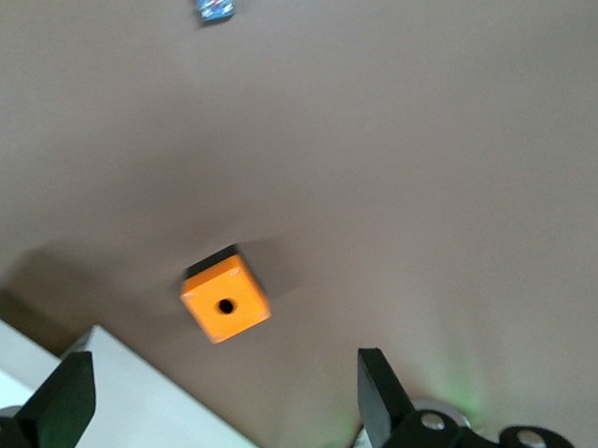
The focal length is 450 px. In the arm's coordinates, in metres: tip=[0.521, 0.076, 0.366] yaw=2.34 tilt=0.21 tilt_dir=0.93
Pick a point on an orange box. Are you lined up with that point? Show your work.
Orange box: at (223, 296)
Spot straight below the gripper: (231, 144)
Gap right in the image ≈ -0.014 m
Gap up in the image ≈ -0.162 m
Image right, in the arm's axes = (cos(yaw), sin(yaw)) = (cos(2.34), sin(2.34)) = (-0.696, 0.718)
Image up, in the arm's axes = (-sin(yaw), cos(yaw)) = (-0.718, -0.696)
Move = gap right · image right + gap up · image up = -0.014 · (-0.696, 0.718) + (-0.162) · (-0.718, -0.696) = (0.126, 0.103) m
Goal = tip + move = (0.521, 0.076) + (0.126, 0.103) = (0.647, 0.179) m
Distance to move = √(0.126² + 0.103²) = 0.163 m
Lined up (within 0.02 m)? 0.163 ≥ 0.02, so no
